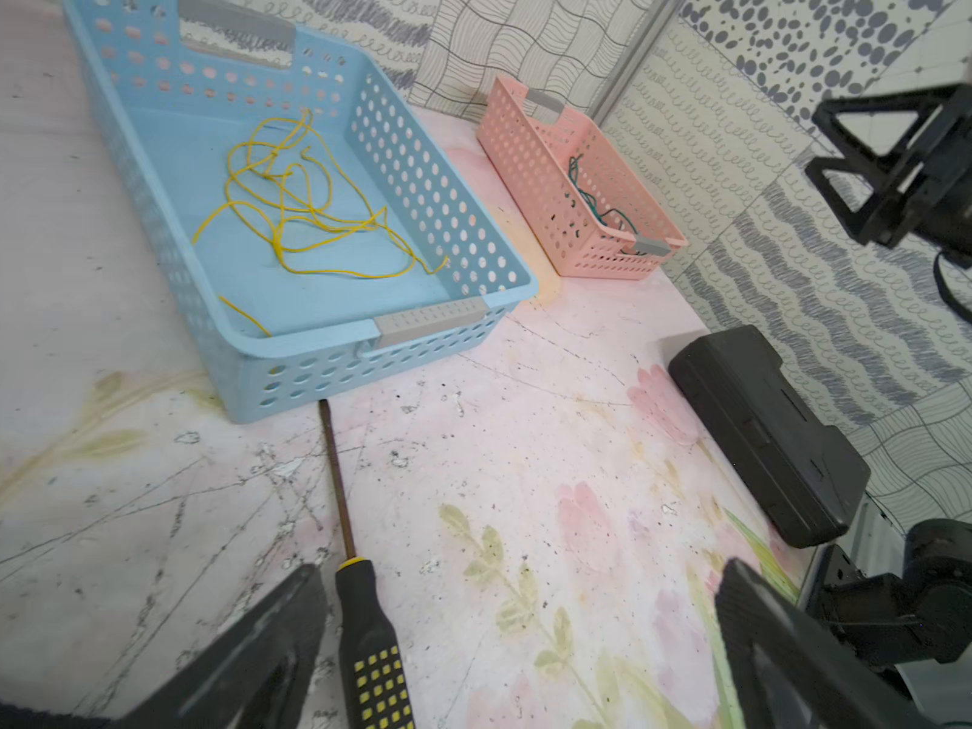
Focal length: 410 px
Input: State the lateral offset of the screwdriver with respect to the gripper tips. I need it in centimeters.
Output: left 6.4
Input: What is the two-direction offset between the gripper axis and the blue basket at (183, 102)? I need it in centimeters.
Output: left 26.7, then up 10.9
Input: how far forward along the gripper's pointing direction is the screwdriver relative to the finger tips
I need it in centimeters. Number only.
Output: 3.7
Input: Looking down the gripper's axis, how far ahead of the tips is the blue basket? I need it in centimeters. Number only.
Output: 31.1
